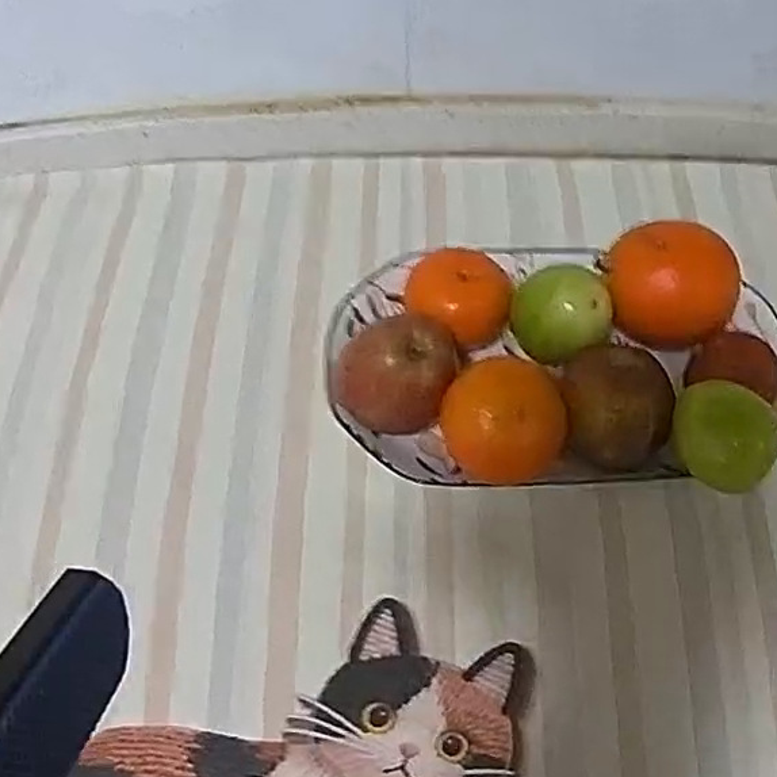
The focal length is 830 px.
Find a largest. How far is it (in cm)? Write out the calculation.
Position in the image: (674, 283)
Edge pixels: (661, 219), (687, 346)
Size in pixels = sqrt((687 - 661)^2 + (346 - 219)^2) = 130 px
Physical size ≈ 7.4 cm
Depth = focal length * physical size / size in pixels = 830 * 7.4 / 130 = 47.2 cm
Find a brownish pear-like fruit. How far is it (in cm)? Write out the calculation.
Position in the image: (617, 405)
Edge pixels: (608, 345), (630, 471)
Size in pixels = sqrt((630 - 608)^2 + (471 - 345)^2) = 128 px
Physical size ≈ 6.7 cm
Depth = focal length * physical size / size in pixels = 830 * 6.7 / 128 = 43.4 cm
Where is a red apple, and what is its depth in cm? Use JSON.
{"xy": [397, 374], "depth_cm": 42.0}
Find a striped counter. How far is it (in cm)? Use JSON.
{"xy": [123, 391], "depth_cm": 48.7}
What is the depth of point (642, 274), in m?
0.456
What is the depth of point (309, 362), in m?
0.504
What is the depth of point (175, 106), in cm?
56.9
